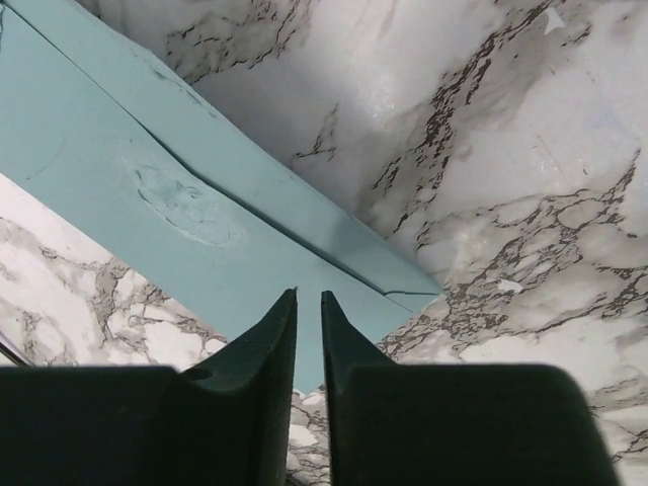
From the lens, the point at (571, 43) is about 10.3 cm away.
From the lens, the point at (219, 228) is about 17.6 cm away.
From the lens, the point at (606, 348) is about 14.7 cm away.
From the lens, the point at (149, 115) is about 15.6 cm away.
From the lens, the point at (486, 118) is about 12.0 cm away.
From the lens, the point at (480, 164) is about 12.7 cm away.
